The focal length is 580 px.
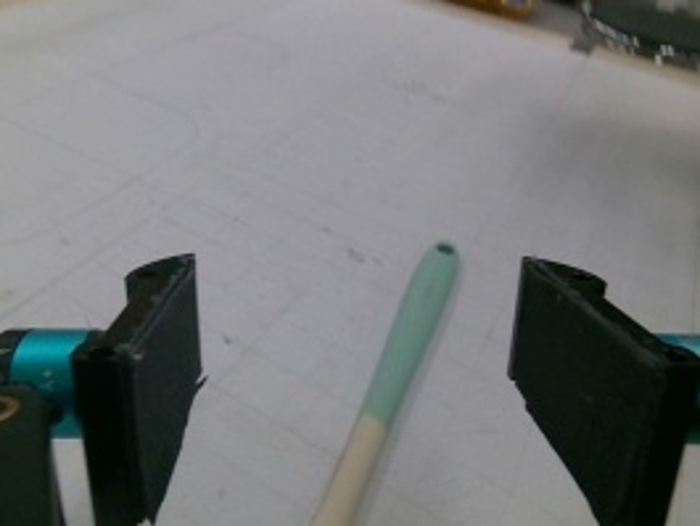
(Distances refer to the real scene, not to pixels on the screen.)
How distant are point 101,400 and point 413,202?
0.772 ft

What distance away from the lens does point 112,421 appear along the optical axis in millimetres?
71

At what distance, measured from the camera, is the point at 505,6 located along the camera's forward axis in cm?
269.2

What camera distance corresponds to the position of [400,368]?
207mm

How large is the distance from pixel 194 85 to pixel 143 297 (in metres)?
0.300

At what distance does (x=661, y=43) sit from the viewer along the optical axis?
1197 mm

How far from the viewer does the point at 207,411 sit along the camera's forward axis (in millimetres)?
180

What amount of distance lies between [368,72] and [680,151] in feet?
0.693

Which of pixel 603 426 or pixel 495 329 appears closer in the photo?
pixel 603 426

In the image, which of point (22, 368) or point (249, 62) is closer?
point (22, 368)

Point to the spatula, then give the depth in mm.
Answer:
(376, 416), 190 mm

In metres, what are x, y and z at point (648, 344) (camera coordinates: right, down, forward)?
(0.037, 0.010, 0.075)

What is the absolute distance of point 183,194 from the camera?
266 mm

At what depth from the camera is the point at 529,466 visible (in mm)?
186

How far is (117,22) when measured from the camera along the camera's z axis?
1.364ft

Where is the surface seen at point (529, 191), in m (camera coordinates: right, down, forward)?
(0.096, -0.038, 0.318)

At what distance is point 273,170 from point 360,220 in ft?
0.184

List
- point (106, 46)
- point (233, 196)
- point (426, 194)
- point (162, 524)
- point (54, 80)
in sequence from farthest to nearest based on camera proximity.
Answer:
1. point (106, 46)
2. point (54, 80)
3. point (426, 194)
4. point (233, 196)
5. point (162, 524)
